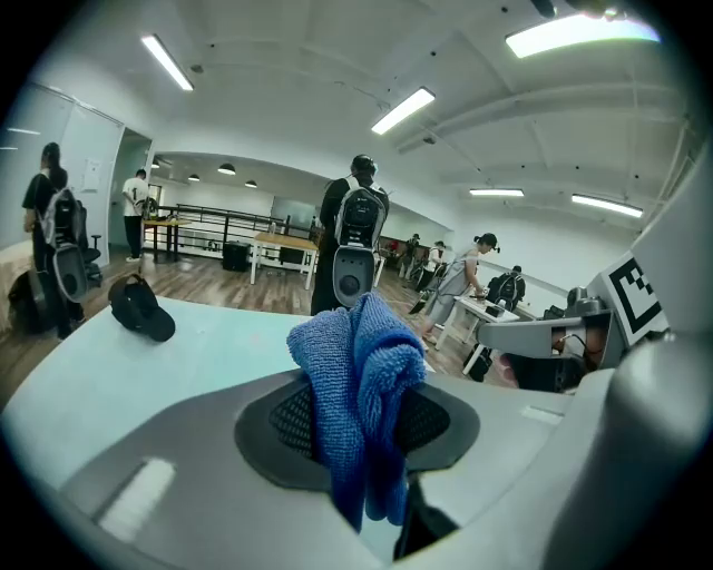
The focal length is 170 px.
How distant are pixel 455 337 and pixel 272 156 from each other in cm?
465.9

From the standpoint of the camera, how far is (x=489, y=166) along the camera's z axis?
2.585 metres

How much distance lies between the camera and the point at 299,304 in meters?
2.197

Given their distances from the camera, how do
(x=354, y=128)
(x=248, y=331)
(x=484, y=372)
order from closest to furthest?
(x=248, y=331) → (x=484, y=372) → (x=354, y=128)

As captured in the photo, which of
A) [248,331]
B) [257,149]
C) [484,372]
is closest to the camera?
[248,331]

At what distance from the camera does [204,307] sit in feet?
1.611

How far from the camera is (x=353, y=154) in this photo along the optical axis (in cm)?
309.5

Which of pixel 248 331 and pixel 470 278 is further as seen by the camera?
pixel 470 278

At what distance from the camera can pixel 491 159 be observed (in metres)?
2.357

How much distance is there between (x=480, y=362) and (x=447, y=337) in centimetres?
87.6

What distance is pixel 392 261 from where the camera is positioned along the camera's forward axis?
599.5 cm

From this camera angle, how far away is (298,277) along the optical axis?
314.9cm

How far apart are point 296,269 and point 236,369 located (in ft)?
11.205

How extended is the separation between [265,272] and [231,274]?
0.645 meters

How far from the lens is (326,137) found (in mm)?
2765

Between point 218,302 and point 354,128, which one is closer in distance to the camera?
point 218,302

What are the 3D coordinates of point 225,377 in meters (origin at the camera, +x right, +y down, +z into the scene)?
(-0.308, 0.226, 0.306)

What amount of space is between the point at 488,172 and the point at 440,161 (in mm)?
1140

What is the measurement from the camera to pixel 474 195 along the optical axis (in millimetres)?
4140

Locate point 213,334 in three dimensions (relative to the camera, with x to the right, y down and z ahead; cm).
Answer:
(-43.4, 15.9, 40.8)

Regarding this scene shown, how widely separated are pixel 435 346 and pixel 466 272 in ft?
3.518

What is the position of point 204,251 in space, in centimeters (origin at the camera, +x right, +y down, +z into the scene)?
(-324.7, -67.1, 284.8)

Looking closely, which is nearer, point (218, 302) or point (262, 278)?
point (218, 302)
